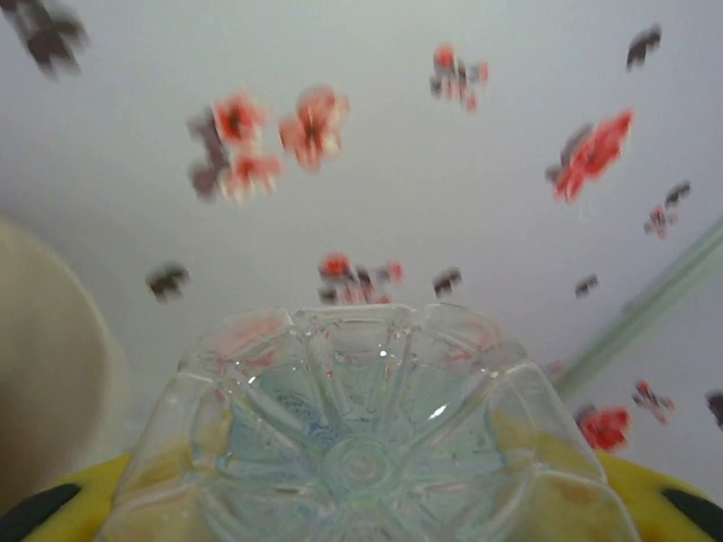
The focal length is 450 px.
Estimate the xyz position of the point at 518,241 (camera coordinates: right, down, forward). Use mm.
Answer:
(205, -38, 586)

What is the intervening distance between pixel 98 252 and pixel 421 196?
31.6 centimetres

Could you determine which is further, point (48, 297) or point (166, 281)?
point (166, 281)

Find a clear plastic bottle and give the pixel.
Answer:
[360,455]

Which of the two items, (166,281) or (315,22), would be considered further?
(166,281)

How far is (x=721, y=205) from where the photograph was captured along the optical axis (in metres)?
0.701

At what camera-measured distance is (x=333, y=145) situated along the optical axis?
0.412 m

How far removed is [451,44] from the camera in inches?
15.47

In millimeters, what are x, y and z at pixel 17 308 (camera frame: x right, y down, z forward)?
(-210, 23, 271)

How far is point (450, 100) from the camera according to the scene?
426 mm

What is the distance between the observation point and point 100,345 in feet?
0.788

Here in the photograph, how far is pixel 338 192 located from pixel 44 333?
27.0 cm

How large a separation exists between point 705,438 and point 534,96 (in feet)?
1.980

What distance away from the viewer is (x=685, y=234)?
71.6 cm

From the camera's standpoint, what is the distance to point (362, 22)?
1.168 ft

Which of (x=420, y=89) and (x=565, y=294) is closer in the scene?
(x=420, y=89)

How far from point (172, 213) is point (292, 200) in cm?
10.8

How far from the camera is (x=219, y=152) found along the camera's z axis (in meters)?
0.378
